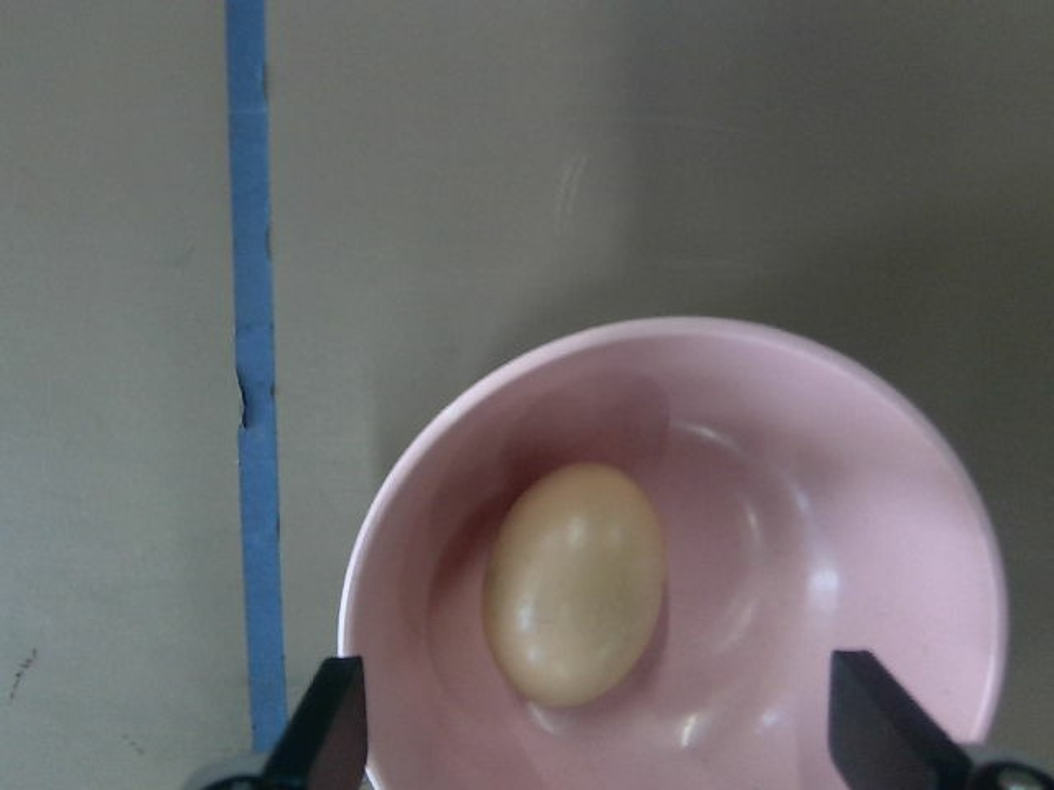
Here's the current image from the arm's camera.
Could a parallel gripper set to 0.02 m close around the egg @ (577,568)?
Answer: nope
